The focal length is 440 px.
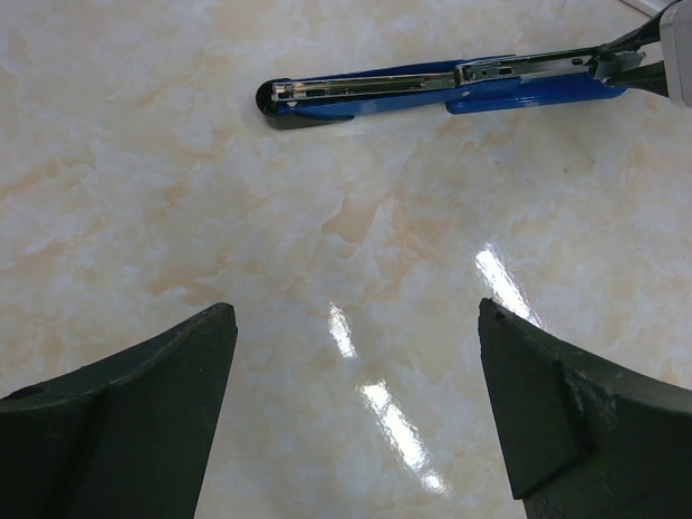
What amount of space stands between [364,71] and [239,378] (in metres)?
0.226

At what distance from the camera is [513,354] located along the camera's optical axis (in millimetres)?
112

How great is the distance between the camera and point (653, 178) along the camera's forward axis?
1.089 feet

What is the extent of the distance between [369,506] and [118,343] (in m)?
0.195

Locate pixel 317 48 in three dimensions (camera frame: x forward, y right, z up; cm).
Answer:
(32.5, -2.1, 15.8)

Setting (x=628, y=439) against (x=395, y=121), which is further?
(x=395, y=121)

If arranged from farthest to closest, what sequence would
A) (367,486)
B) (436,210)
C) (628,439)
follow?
(436,210), (367,486), (628,439)

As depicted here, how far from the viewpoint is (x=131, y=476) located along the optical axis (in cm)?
8.3

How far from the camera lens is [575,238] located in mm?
320

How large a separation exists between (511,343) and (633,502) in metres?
0.050

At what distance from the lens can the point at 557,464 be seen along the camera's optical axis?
3.45 inches

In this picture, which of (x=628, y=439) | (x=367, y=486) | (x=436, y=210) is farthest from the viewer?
(x=436, y=210)

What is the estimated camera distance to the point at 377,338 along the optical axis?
0.298 metres

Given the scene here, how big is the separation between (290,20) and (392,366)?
0.869 feet

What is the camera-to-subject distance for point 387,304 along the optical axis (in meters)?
0.302

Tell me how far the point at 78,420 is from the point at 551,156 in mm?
343

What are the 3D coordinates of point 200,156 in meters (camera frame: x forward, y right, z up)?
(0.306, -0.102, 0.072)

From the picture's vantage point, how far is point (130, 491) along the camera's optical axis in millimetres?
83

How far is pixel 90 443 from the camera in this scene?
71mm

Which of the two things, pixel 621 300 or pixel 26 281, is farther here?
pixel 621 300

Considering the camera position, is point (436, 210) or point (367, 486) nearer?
point (367, 486)

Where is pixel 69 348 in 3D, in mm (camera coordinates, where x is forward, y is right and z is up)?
(282, -179, -58)

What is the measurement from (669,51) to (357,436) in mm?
263
